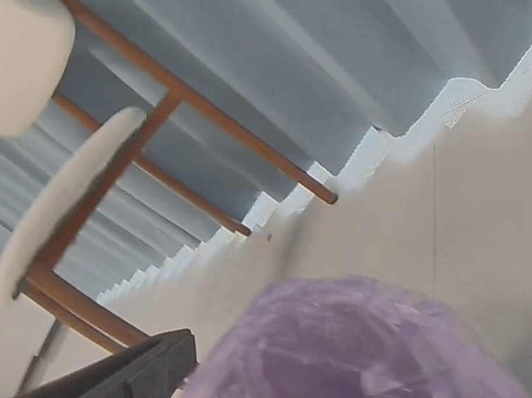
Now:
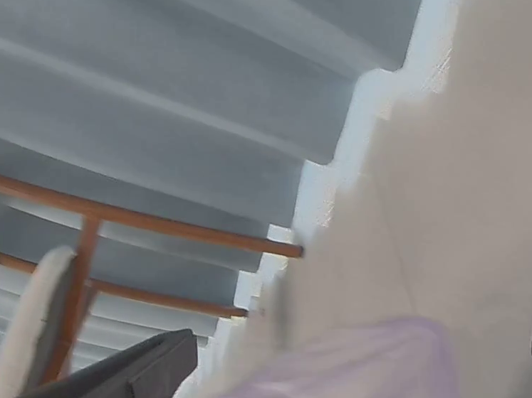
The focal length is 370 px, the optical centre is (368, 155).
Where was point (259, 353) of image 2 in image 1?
[253, 279]
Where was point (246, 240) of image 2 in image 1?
[293, 168]
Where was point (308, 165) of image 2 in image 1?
[371, 130]
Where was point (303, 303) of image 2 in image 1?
[312, 246]
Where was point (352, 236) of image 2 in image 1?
[393, 203]
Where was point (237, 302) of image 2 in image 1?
[246, 220]
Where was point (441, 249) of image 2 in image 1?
[476, 240]
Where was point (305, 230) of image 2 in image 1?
[345, 181]
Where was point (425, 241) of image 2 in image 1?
[463, 229]
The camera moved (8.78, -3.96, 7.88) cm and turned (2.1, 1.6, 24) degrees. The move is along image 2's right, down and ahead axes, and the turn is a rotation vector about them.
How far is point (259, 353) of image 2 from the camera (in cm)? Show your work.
Same point in image 1: (253, 279)
Lens distortion: too large to triangulate
Estimated depth ≈ 76.2 cm
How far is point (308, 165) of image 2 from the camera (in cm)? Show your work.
Same point in image 1: (371, 130)
Lens distortion: small
Without the rotation = (371, 130) rotated by (-2.1, -1.6, -24) degrees = (353, 146)
Parallax in x = 353 − 308 = 45 px
Pixels from centre = 353 − 368 = -15 px
Depth = (focal length × move right − pixels from centre × move ahead) / parallax = (370 × 8.78 − (-15) × 7.88) / 45 = (3248.6 − (-118.2)) / 45 = 3366.8 / 45 = 74.8 cm
